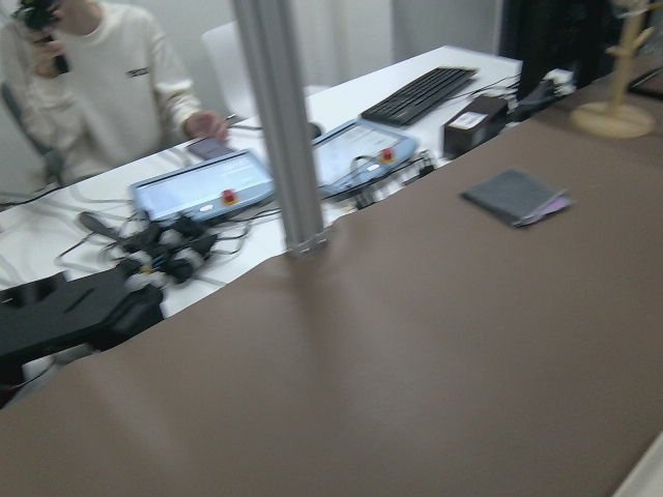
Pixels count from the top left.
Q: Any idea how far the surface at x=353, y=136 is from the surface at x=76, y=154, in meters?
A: 0.701
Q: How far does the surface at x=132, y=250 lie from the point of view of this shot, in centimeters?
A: 81.2
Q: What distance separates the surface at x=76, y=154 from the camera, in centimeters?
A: 121.0
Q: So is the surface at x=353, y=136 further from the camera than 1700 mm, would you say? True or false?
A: False.
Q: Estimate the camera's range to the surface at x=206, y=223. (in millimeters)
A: 897
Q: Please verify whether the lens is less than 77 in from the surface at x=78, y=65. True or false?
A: True.
